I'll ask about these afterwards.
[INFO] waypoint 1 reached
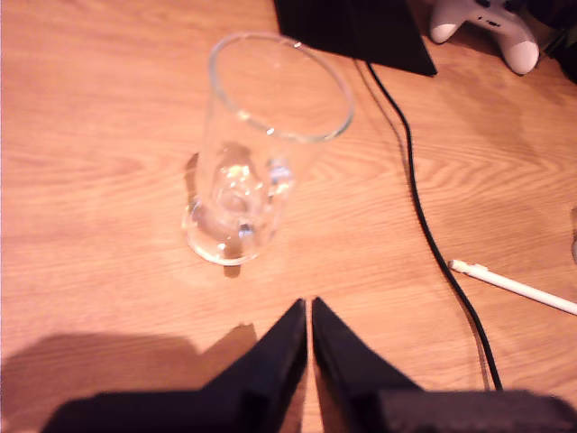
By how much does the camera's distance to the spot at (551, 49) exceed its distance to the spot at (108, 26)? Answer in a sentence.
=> The distance from the camera to the spot at (551, 49) exceeds that to the spot at (108, 26) by 0.312 meters.
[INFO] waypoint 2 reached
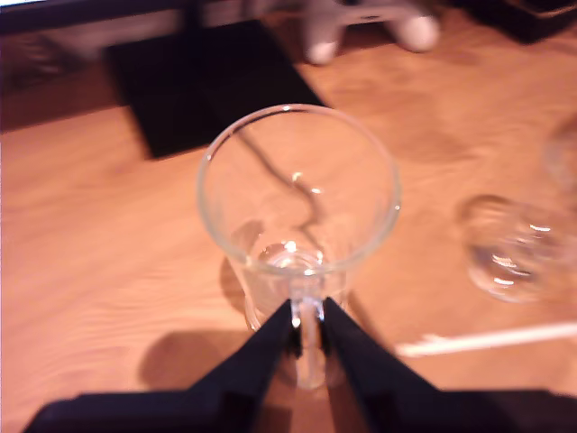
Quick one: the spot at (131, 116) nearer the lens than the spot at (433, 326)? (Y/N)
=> N
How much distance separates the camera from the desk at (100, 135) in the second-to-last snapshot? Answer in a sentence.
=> From the lens, the desk at (100, 135) in the second-to-last snapshot is about 0.263 meters away.
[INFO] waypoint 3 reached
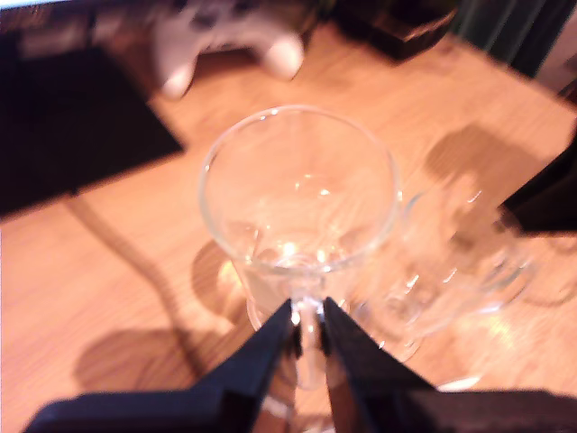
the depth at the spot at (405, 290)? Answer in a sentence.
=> The depth at the spot at (405, 290) is 0.320 meters.
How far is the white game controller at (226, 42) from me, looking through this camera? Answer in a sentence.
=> The photo places the white game controller at (226, 42) at a depth of 0.425 meters.
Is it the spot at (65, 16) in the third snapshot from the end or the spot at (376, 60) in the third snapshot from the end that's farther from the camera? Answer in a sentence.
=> Of the spot at (65, 16) in the third snapshot from the end and the spot at (376, 60) in the third snapshot from the end, the more remote from the camera is the spot at (376, 60) in the third snapshot from the end.
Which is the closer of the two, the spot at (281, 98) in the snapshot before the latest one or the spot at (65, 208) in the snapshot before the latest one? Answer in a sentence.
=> Comparing how far the spot at (281, 98) in the snapshot before the latest one and the spot at (65, 208) in the snapshot before the latest one are from the camera, the nearer is the spot at (65, 208) in the snapshot before the latest one.
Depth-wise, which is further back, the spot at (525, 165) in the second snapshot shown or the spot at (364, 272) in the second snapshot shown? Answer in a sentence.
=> For the spot at (525, 165) in the second snapshot shown versus the spot at (364, 272) in the second snapshot shown, the deeper object is the spot at (525, 165) in the second snapshot shown.
